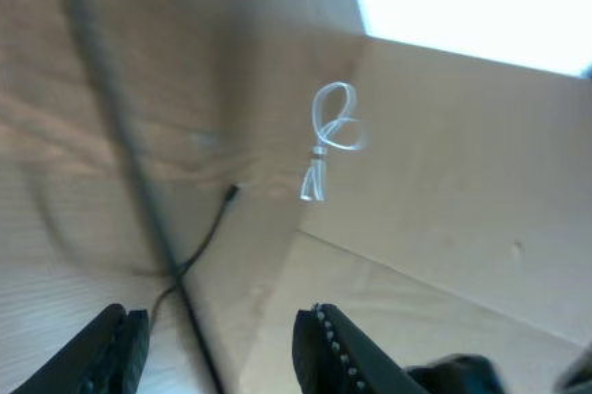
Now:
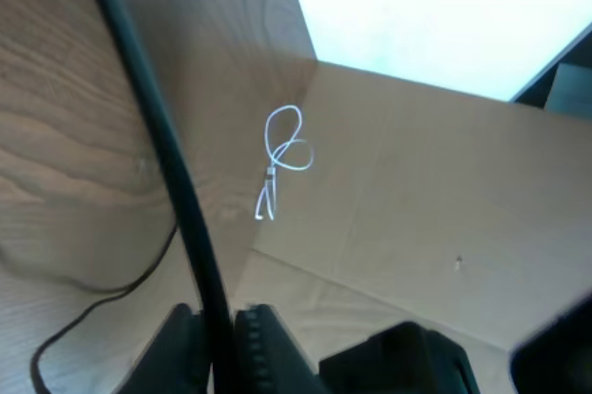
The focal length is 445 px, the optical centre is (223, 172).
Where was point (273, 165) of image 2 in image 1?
[320, 144]
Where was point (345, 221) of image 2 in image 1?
[395, 203]
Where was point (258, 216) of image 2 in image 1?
[304, 196]
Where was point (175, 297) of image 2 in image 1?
[222, 276]
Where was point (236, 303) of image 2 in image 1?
[280, 284]
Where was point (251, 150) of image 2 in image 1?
[299, 128]
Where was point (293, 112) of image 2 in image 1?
[342, 89]
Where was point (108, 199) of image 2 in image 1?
[161, 175]
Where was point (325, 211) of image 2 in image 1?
[374, 193]
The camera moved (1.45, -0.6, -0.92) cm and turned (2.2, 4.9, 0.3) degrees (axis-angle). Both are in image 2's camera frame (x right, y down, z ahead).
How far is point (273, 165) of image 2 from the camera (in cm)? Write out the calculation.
Match in image 1: (320, 144)
Lens distortion: small
Corrected for the turn = (320, 144) rotated by (-2.2, -4.9, -0.3) degrees = (281, 161)
Parallax in x = 281 − 273 = 8 px, too small to triangulate
Estimated depth ≈ 84.4 cm
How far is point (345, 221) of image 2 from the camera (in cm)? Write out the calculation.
Match in image 1: (395, 203)
Lens distortion: small
Corrected for the turn = (395, 203) rotated by (-2.2, -4.9, -0.3) degrees = (353, 218)
Parallax in x = 353 − 345 = 8 px, too small to triangulate
Estimated depth ≈ 85.0 cm
